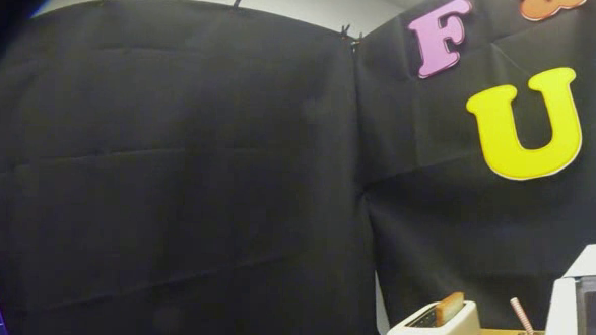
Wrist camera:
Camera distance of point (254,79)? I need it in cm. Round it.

approximately 101 centimeters

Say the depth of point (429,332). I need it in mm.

approximately 417 millimeters

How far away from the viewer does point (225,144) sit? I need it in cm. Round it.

approximately 92 centimeters

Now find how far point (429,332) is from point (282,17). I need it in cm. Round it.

approximately 122 centimeters

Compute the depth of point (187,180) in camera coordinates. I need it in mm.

approximately 842 millimeters

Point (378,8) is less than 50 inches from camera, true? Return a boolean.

false

